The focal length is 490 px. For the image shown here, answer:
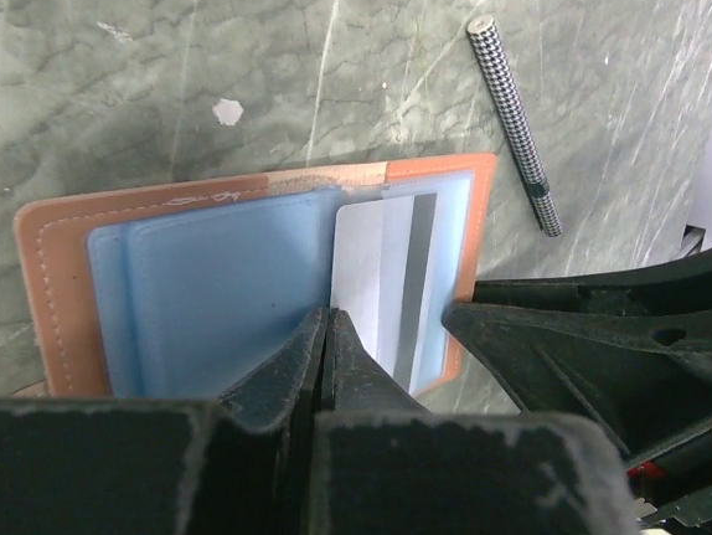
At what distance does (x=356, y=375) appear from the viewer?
9.3 centimetres

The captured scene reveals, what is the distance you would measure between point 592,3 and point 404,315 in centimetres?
17.5

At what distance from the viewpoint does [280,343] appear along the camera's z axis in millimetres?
146

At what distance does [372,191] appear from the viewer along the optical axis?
6.13 inches

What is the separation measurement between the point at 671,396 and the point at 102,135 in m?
0.180

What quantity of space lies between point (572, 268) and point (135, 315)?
0.894 ft

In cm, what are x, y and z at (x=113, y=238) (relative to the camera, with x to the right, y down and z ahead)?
(-5.3, -0.6, 10.5)

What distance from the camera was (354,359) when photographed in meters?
0.102

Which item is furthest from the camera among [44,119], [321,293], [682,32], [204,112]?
[682,32]

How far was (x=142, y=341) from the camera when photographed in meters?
0.115

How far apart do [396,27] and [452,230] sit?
0.076m

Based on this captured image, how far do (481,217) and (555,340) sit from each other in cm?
5.7

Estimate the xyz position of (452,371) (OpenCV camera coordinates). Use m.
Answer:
(0.044, 0.048, 0.224)

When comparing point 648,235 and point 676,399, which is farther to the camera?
point 648,235

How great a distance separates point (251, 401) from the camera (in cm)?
8.0

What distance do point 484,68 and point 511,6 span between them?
1.18 inches

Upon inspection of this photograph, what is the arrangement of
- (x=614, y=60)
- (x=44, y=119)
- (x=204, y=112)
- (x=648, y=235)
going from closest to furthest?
(x=44, y=119) → (x=204, y=112) → (x=614, y=60) → (x=648, y=235)

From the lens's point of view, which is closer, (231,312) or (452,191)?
(231,312)

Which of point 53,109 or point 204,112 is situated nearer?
point 53,109

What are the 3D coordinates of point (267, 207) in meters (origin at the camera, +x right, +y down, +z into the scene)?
(-0.024, -0.016, 0.129)

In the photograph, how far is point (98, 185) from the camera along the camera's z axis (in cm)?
10.4

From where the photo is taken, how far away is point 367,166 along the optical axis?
0.503 feet

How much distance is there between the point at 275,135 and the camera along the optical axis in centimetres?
13.1
